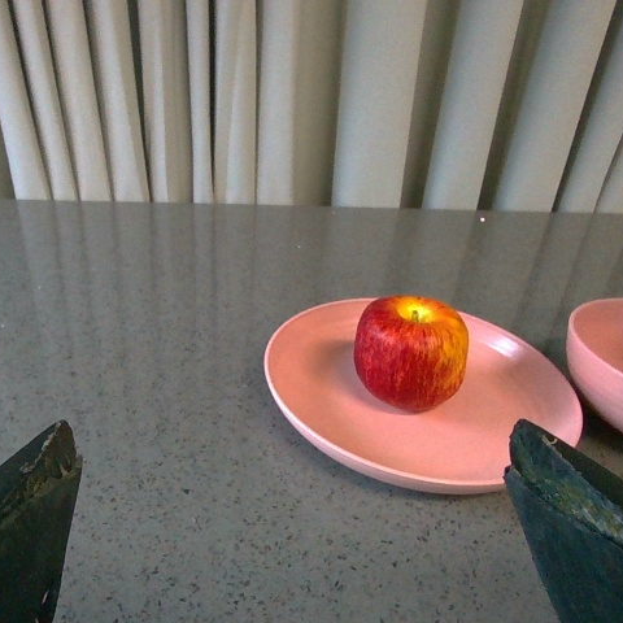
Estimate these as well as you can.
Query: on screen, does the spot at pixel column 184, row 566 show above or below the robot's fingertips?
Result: below
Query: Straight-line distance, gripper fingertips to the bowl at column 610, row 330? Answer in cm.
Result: approx. 37.6 centimetres
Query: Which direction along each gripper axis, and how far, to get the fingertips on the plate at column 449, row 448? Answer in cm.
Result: 11.9 centimetres right; 15.2 centimetres down; 15.1 centimetres forward
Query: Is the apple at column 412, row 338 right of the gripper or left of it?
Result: right
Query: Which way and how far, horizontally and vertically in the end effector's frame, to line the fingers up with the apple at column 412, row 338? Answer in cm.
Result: 9.4 centimetres right; 9.2 centimetres down
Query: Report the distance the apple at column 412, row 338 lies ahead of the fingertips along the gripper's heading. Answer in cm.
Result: approx. 17.9 centimetres
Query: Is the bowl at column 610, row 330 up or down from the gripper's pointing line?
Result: down
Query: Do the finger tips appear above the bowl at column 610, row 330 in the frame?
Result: no
